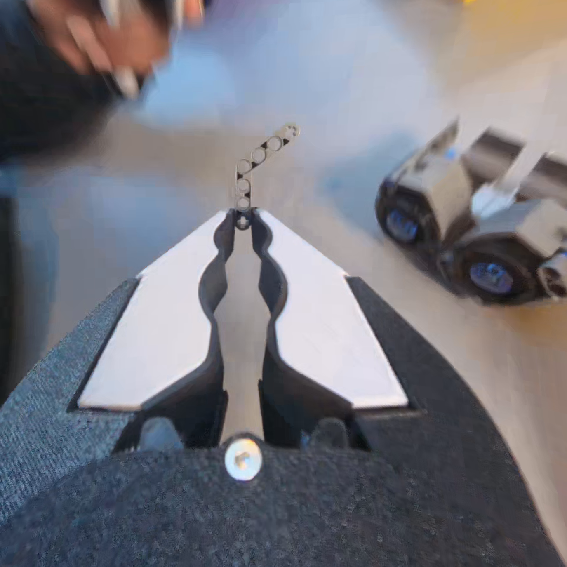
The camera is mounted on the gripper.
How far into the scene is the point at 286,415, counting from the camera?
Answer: 82 millimeters
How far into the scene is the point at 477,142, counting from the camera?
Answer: 182 millimeters
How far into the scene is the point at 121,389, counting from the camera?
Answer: 65 millimeters
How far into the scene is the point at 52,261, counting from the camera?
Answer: 258 millimeters
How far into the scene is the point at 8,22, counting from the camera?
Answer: 217 millimeters
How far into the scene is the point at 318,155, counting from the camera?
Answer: 226 millimeters
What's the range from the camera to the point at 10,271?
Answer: 254 millimeters
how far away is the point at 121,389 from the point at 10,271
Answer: 276 millimeters
